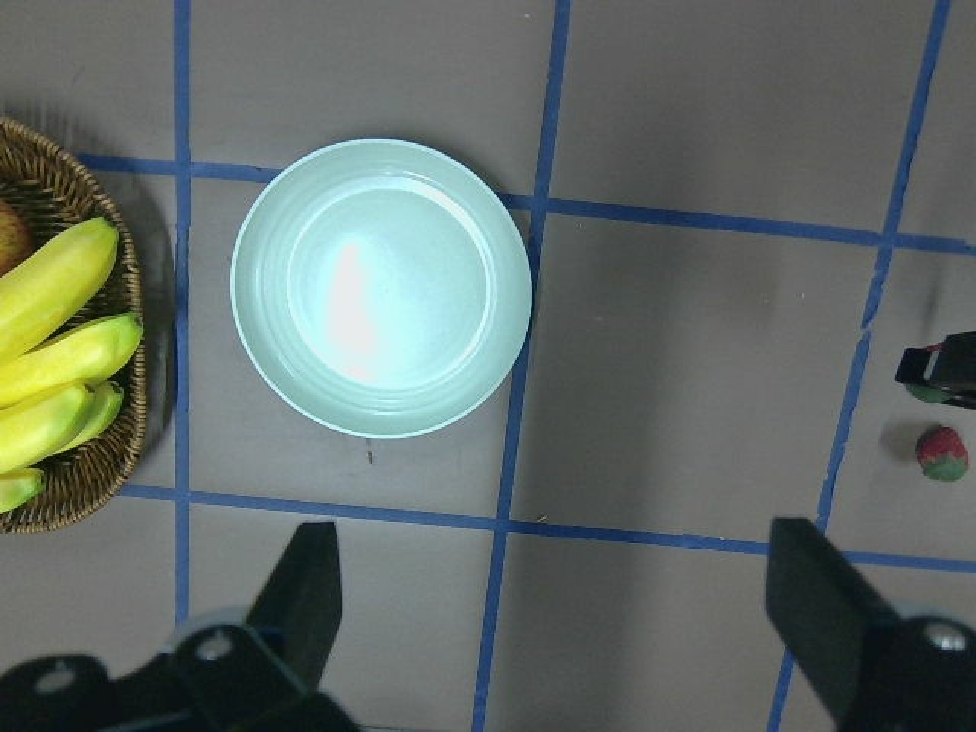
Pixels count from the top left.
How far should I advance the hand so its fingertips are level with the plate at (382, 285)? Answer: 32.9 cm along the approach axis.
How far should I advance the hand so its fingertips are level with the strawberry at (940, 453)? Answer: 33.0 cm along the approach axis.
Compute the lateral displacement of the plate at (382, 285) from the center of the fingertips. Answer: That's 9.8 cm left.
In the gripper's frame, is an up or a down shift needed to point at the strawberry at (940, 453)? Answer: Go down.
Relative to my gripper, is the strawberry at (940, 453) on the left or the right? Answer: For the strawberry at (940, 453), it's right.
